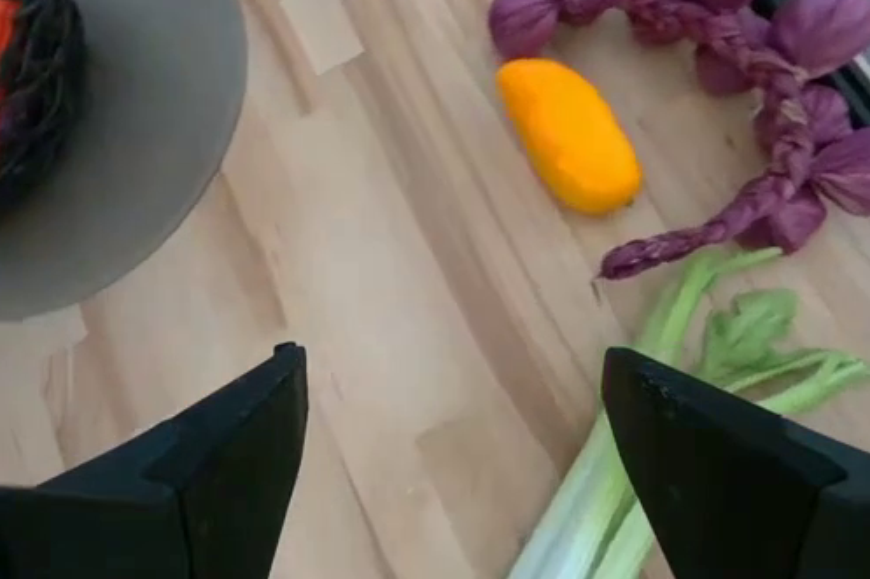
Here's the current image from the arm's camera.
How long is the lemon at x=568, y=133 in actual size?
around 10.8 cm
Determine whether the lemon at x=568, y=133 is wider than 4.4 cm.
yes
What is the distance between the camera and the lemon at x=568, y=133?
around 34.3 cm
